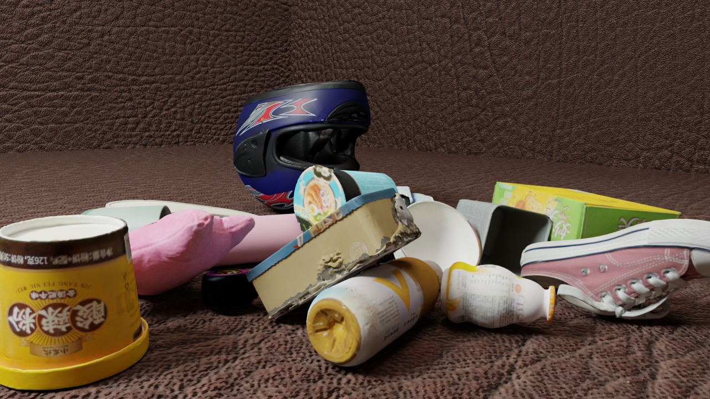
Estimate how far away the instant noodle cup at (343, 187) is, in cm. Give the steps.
Endpoints: (295, 216), (389, 177)
Real size ≈ 14.0 cm
Apparent size = √((389 - 295)² + (216 - 177)²) = 102 px
Focal length ≈ 510 px
Depth = focal length · real size / apparent size = 510 · 14.0 / 102 = 70.0 cm
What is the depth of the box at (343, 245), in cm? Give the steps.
Endpoints: (258, 293), (406, 206)
Real size ≈ 17.3 cm
Apparent size = √((406 - 258)² + (293 - 206)²) = 172 px
Depth = focal length · real size / apparent size = 510 · 17.3 / 172 = 51.3 cm
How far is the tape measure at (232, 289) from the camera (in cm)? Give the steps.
Endpoints: (201, 291), (256, 291)
Real size ≈ 5.9 cm
Apparent size = 256 - 201 = 55 px
Depth = focal length · real size / apparent size = 510 · 5.9 / 55 = 54.7 cm
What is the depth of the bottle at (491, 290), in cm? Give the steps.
Endpoints: (440, 288), (554, 306)
Real size ≈ 11.6 cm
Apparent size = √((554 - 440)² + (306 - 288)²) = 115 px
Depth = focal length · real size / apparent size = 510 · 11.6 / 115 = 51.4 cm
